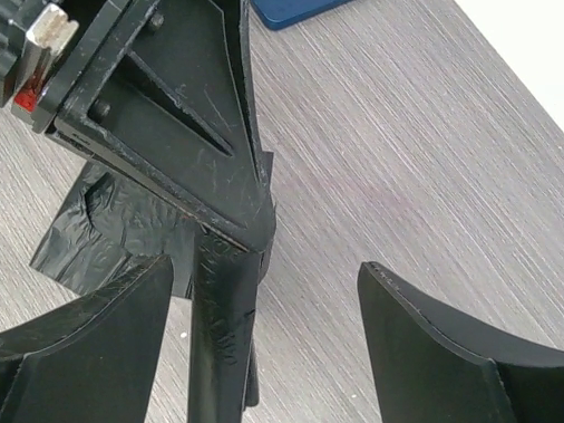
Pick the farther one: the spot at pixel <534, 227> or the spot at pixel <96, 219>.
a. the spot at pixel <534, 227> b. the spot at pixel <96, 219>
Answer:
a
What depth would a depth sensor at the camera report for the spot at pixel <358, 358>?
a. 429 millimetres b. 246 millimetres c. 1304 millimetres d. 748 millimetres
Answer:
a
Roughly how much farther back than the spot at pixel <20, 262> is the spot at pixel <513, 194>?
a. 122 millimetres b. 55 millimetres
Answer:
a
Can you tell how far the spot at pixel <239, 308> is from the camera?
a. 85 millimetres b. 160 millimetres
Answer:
b
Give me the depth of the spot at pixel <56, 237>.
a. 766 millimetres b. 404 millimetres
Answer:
b
